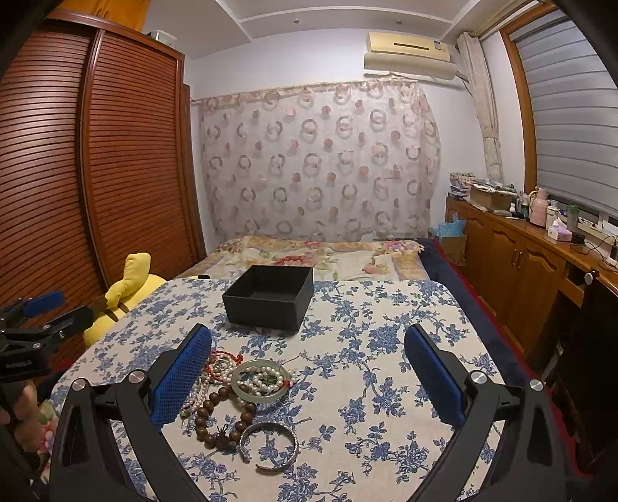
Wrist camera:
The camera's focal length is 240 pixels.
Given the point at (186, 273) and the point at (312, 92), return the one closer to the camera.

the point at (186, 273)

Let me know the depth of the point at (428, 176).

approx. 1.91 m

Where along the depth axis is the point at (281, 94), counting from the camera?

approx. 1.83 m

